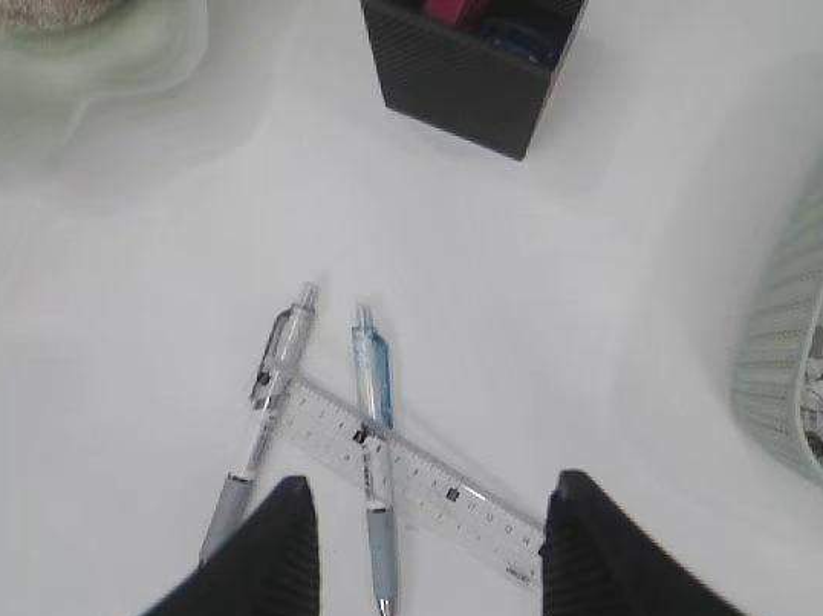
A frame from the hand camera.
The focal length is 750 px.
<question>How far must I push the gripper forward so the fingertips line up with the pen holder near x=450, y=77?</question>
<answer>Still 198 millimeters.</answer>
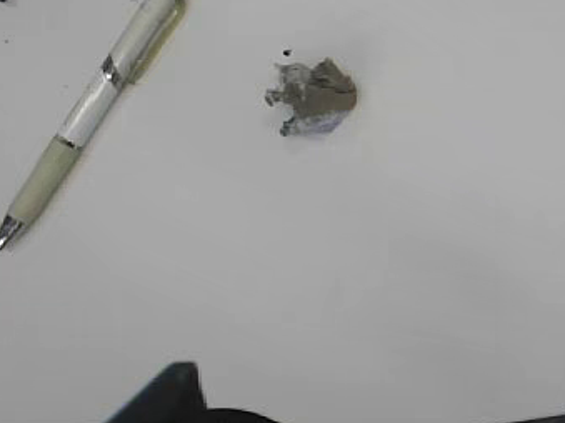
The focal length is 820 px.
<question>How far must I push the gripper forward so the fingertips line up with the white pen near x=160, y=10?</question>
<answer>Still 264 millimeters.</answer>
